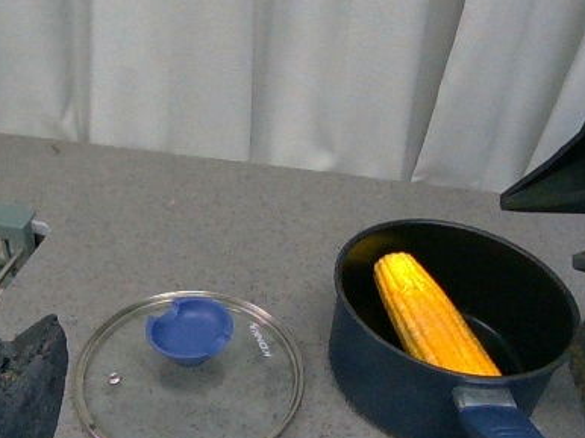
**Question:** In the wrist cam view, is the lid at (187,381) up or down from where the gripper points, and by how much? Round it. Answer in a sentence.
**Answer:** The gripper's vertical error to the lid at (187,381), expressed in its own frame, is 26 cm down.

**Question:** Sideways adjustment for the lid at (187,381)? Round it. Answer in a sentence.
**Answer:** Laterally, the lid at (187,381) lies away from the gripper tips by 6 cm left.

**Question:** Is the lid at (187,381) still farther away than 10 cm along the line the tool tip is pointing? Write 1 for yes and 0 for no.
**Answer:** 1

